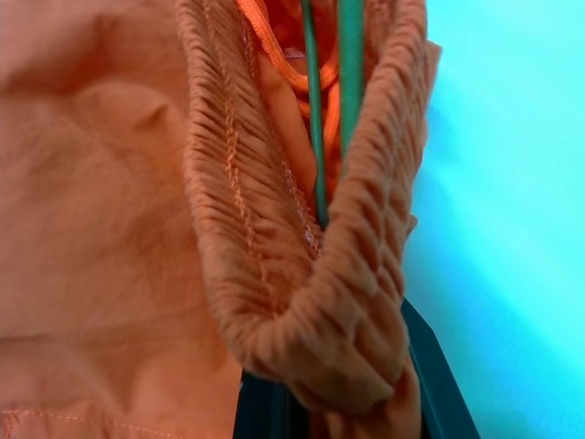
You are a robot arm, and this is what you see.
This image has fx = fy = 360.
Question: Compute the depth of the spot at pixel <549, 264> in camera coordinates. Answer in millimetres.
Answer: around 153 mm

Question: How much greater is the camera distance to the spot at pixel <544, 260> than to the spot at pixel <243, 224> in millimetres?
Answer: around 90 mm

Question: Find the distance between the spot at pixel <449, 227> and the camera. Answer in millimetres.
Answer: around 158 mm

